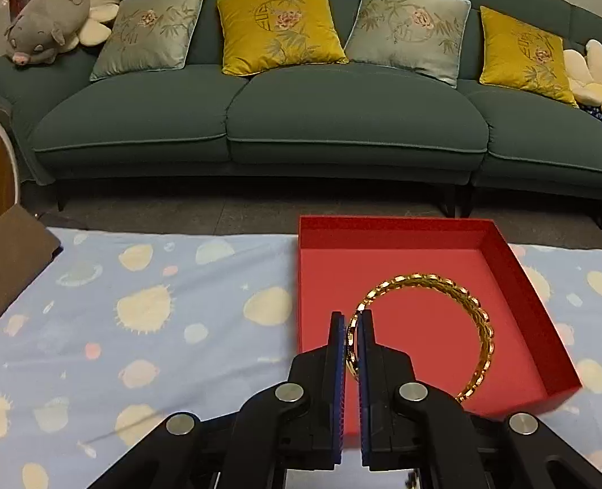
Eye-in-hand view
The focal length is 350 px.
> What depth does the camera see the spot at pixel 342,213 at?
43.8 inches
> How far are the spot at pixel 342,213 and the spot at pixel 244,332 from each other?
32.6 inches
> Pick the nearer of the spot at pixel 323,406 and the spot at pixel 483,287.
The spot at pixel 323,406
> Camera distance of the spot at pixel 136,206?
45.2 inches
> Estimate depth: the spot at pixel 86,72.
41.4 inches
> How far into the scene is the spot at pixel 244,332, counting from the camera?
12.9 inches
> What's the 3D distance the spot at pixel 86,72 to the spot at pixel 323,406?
57.6 inches
